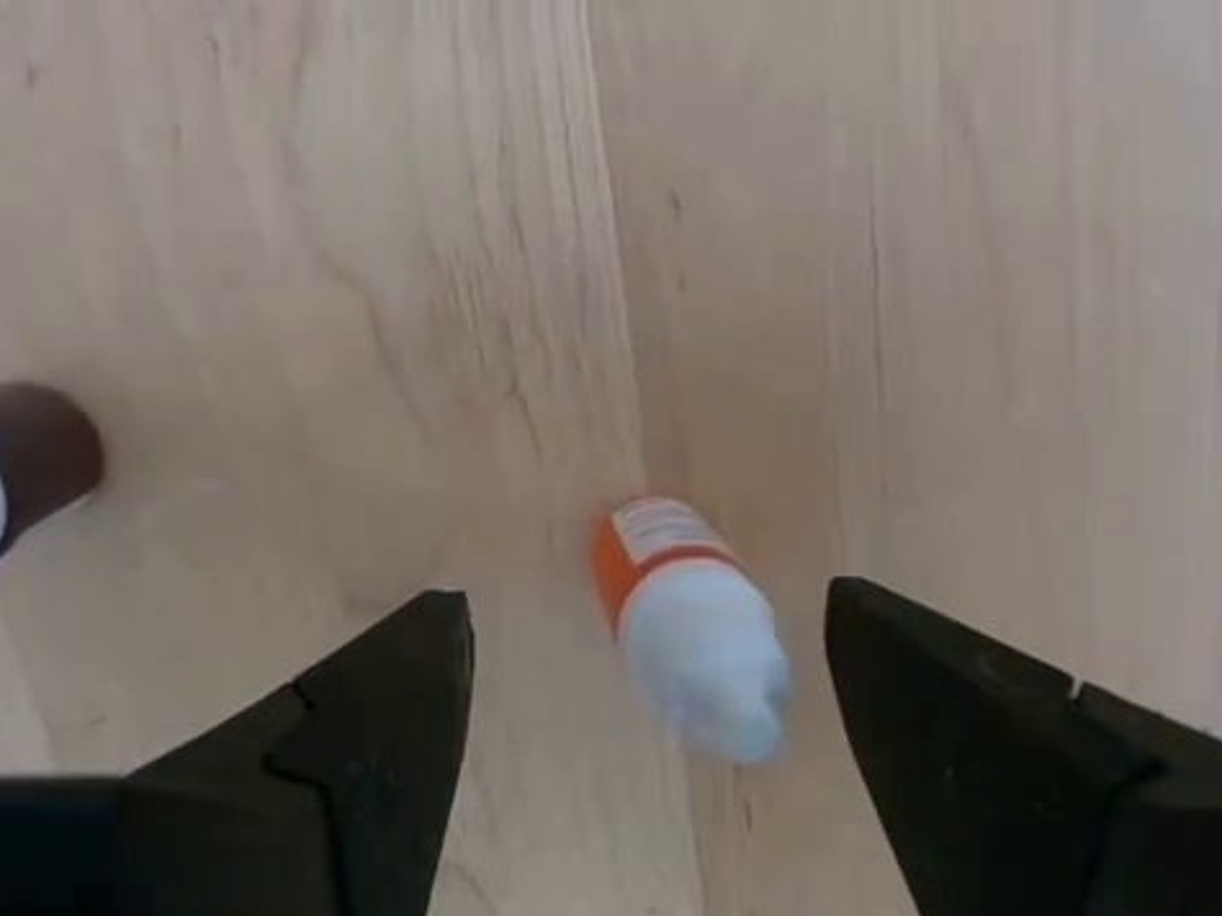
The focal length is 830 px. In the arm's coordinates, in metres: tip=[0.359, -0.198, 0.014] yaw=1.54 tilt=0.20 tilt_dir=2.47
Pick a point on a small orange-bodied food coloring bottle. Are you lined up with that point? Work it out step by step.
Small orange-bodied food coloring bottle: at (685, 621)
Where the gripper would land: (655, 608)
Gap right in the image ~ -0.002 m
Gap up in the image ~ 0.008 m
Image right, in the arm's axes = (cos(yaw), sin(yaw)) = (cos(1.54), sin(1.54)) = (0.031, 1.000)
Image up, in the arm's axes = (-sin(yaw), cos(yaw)) = (-1.000, 0.031)
Move = gap right * image right + gap up * image up = -0.002 * (0.031, 1.000) + 0.008 * (-1.000, 0.031) = (-0.008, -0.002) m
Target = tip + move = (0.359, -0.198) + (-0.008, -0.002) = (0.351, -0.200) m
Length of the move = sqrt((-0.008)**2 + (-0.002)**2) = 0.008 m
Lined up (within 0.02 m)? 0.008 < 0.02, so yes
